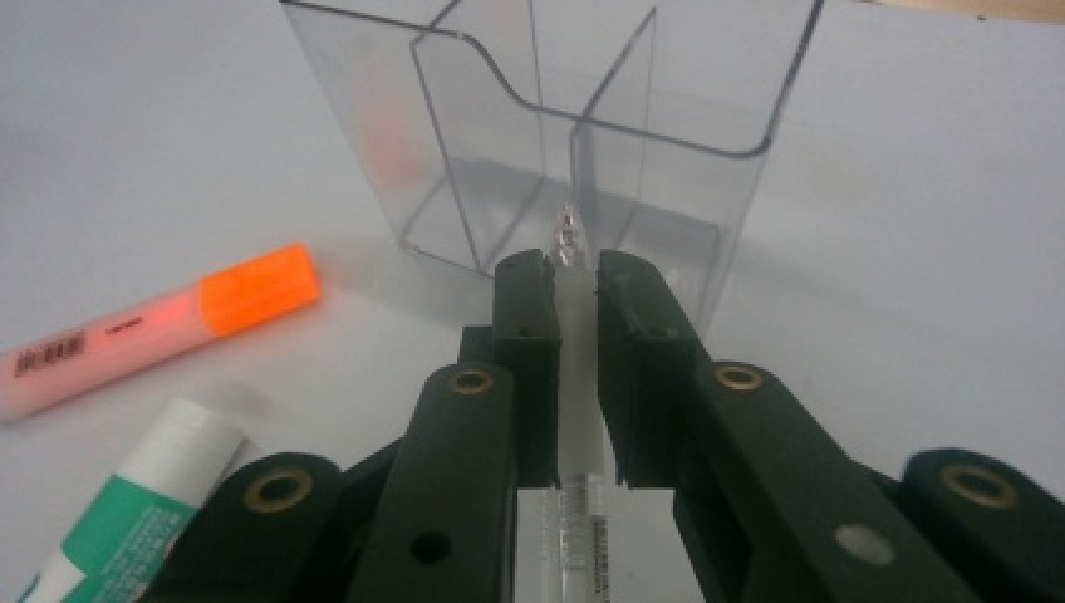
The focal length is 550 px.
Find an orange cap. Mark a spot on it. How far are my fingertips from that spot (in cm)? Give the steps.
Where the fingertips would meet: at (574, 333), depth ≈ 11.2 cm
Orange cap: at (267, 285), depth ≈ 19.8 cm
Forward = object depth - fingertip depth = 19.8 - 11.2 = 8.6 cm
Right of the fingertips ≈ -10.5 cm
Down from the fingertips ≈ -1.2 cm
Straight-line distance = sqrt(forward^2 + right^2 + down^2) = sqrt(8.6^2 + (-10.5)^2 + (-1.2)^2) = 13.6 cm
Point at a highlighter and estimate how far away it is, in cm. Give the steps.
Position in the image: (94, 353)
Edges: (142, 304), (163, 358)
Apparent span = sqrt((163 - 142)^2 + (358 - 304)^2) = 58 px
Actual span ≈ 2.1 cm
Distance = focal length * actual span / apparent span = 550 * 2.1 / 58 = 19.9 cm
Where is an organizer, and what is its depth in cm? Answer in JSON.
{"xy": [523, 106], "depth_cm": 12.9}
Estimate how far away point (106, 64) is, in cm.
32.3
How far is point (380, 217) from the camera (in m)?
0.233
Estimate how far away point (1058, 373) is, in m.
0.171
